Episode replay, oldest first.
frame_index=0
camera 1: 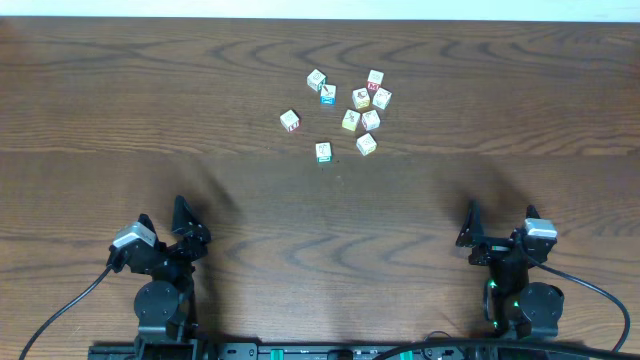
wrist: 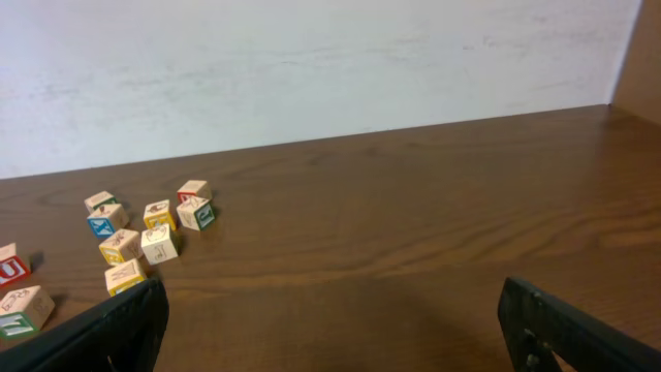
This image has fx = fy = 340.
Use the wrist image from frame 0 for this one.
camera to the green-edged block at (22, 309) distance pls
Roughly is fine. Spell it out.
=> twenty-nine centimetres
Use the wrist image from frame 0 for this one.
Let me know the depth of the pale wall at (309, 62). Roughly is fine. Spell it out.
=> fifty-five centimetres
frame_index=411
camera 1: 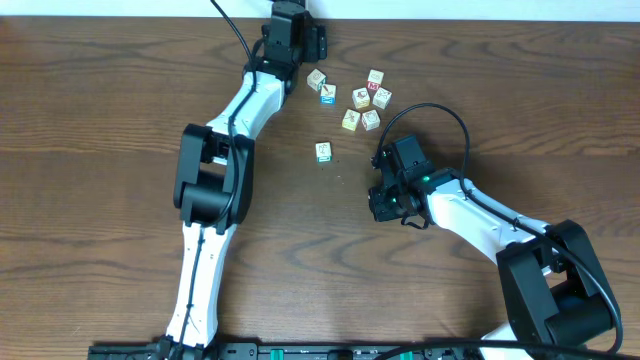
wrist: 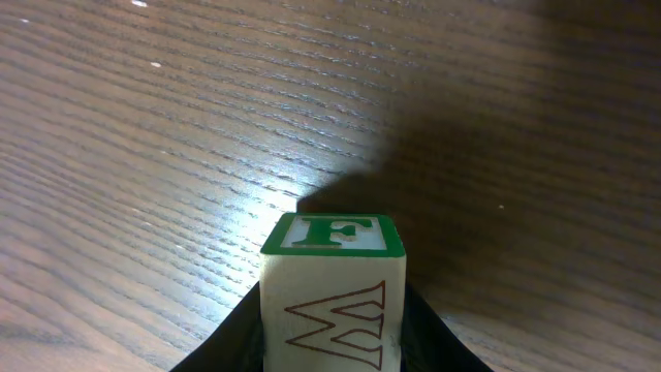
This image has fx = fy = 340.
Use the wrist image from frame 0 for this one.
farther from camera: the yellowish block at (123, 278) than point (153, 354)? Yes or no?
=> yes
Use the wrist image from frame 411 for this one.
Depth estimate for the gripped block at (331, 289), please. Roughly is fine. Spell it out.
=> seven centimetres
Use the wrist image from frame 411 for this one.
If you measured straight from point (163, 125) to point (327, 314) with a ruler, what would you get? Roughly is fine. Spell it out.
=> eight centimetres
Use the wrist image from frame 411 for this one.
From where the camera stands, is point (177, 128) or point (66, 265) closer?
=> point (177, 128)
